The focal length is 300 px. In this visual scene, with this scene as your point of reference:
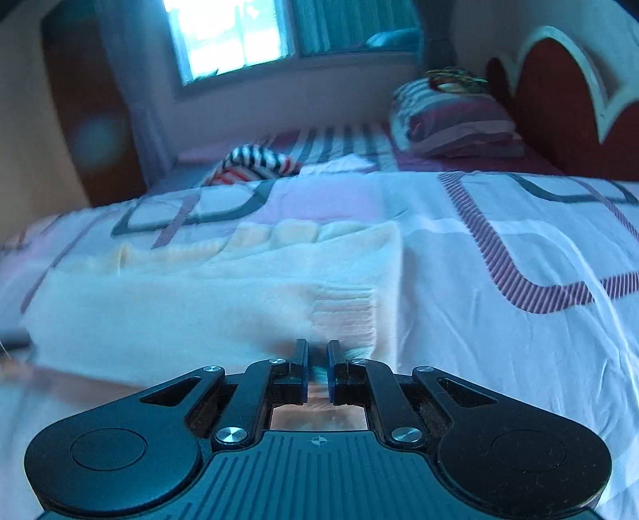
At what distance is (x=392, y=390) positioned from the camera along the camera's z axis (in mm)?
76

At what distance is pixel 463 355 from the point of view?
0.15 m

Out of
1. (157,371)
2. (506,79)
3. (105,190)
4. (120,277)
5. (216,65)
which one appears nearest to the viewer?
(157,371)

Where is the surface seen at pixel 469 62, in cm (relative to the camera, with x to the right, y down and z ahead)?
(85.6, -123.3, 122.2)

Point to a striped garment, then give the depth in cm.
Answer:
(255,162), 79.8 cm

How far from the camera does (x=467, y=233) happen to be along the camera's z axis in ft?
0.76

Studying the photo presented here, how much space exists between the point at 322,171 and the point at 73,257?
0.80 metres

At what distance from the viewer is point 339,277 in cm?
20.6

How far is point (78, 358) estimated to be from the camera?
0.17 metres

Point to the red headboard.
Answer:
[559, 100]

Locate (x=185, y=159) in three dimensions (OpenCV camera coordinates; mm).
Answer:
(-794, -689, 1516)

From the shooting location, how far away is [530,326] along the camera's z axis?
153 millimetres

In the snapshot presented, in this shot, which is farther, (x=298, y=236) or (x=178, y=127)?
(x=178, y=127)

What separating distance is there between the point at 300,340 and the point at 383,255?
4.30 inches

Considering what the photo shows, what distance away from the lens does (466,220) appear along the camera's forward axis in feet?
0.81

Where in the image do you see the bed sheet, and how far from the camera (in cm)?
(499,320), 16.2 cm

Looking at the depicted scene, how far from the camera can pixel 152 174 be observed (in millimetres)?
1718

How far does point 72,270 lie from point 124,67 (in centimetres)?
184.9

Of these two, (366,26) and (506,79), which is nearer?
(506,79)

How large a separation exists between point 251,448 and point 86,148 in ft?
8.95
